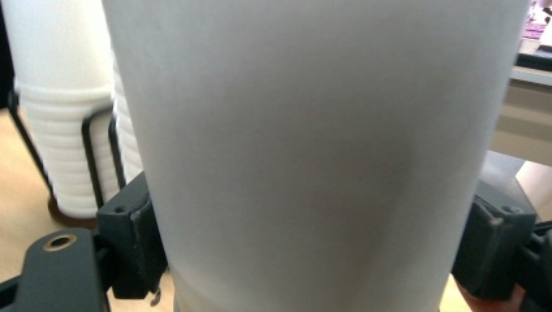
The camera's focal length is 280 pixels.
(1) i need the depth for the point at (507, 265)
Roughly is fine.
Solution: 67 mm
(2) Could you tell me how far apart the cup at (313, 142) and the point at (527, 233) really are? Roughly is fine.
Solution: 60 mm
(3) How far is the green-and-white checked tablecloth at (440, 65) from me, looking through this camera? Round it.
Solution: Not in view
